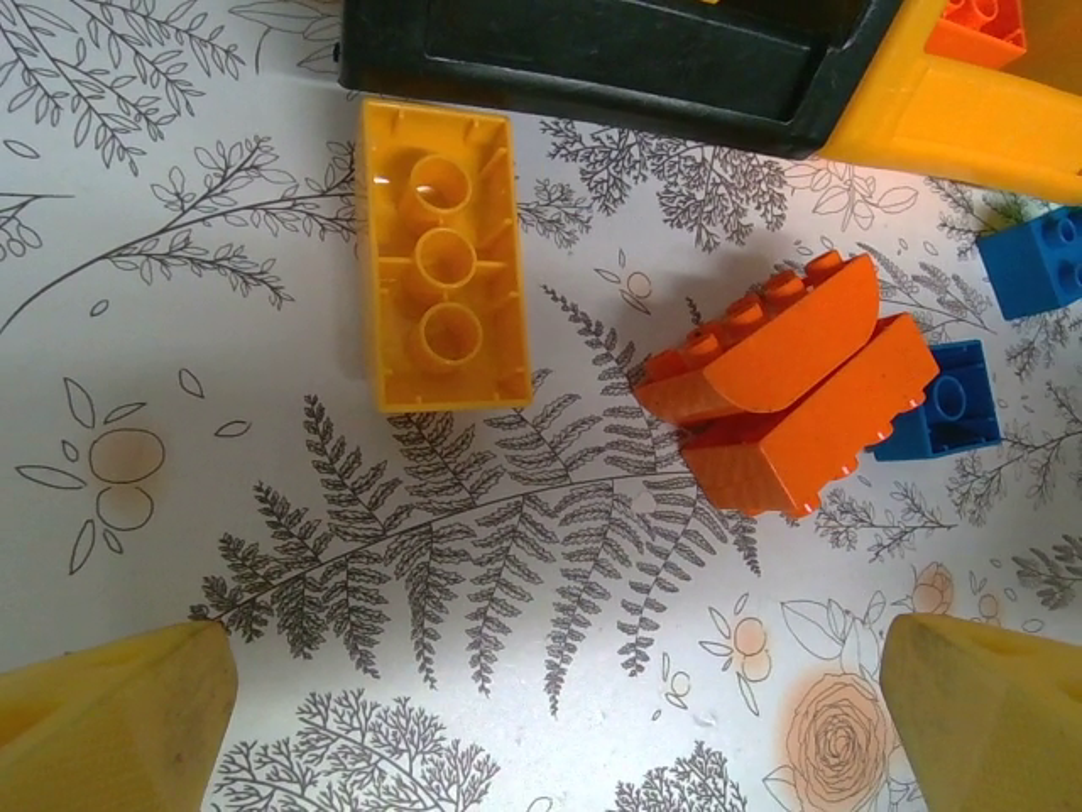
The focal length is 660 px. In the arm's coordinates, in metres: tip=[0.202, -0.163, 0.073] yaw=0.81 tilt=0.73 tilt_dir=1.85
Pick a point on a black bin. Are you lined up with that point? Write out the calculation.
Black bin: pixel (594, 68)
Going straight down, the gripper lands at: (447, 599)
Offset right in the image ≈ 0.020 m
Offset up in the image ≈ 0.112 m
Image right, in the arm's axes = (cos(yaw), sin(yaw)) = (cos(0.81), sin(0.81)) = (0.689, 0.724)
Image up, in the arm's axes = (-sin(yaw), cos(yaw)) = (-0.724, 0.689)
Move = offset right · image right + offset up · image up = 0.020 · (0.689, 0.724) + 0.112 · (-0.724, 0.689) = (-0.067, 0.092) m
Goal = tip + move = (0.202, -0.163) + (-0.067, 0.092) = (0.135, -0.071) m
Distance to move = √((-0.067)² + 0.092²) = 0.114 m
Lined up (within 0.02 m)? 0.114 ≥ 0.02, so no
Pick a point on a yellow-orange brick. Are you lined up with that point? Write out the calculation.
Yellow-orange brick: pixel (443, 256)
Going straight down, the gripper lands at: (447, 599)
Offset right in the image ≈ -0.006 m
Offset up in the image ≈ 0.073 m
Image right, in the arm's axes = (cos(yaw), sin(yaw)) = (cos(0.81), sin(0.81)) = (0.689, 0.724)
Image up, in the arm's axes = (-sin(yaw), cos(yaw)) = (-0.724, 0.689)
Move = offset right · image right + offset up · image up = -0.006 · (0.689, 0.724) + 0.073 · (-0.724, 0.689) = (-0.057, 0.046) m
Goal = tip + move = (0.202, -0.163) + (-0.057, 0.046) = (0.145, -0.117) m
Distance to move = √((-0.057)² + 0.046²) = 0.073 m
Lined up (within 0.02 m)? 0.073 ≥ 0.02, so no
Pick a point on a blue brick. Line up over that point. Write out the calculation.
Blue brick: pixel (947, 403)
Going straight down, the gripper lands at: (447, 599)
Offset right in the image ≈ 0.146 m
Offset up in the image ≈ 0.049 m
Image right, in the arm's axes = (cos(yaw), sin(yaw)) = (cos(0.81), sin(0.81)) = (0.689, 0.724)
Image up, in the arm's axes = (-sin(yaw), cos(yaw)) = (-0.724, 0.689)
Move = offset right · image right + offset up · image up = 0.146 · (0.689, 0.724) + 0.049 · (-0.724, 0.689) = (0.065, 0.139) m
Goal = tip + move = (0.202, -0.163) + (0.065, 0.139) = (0.267, -0.024) m
Distance to move = √(0.065² + 0.139²) = 0.153 m
Lined up already (within 0.02 m)? 0.153 ≥ 0.02, so no
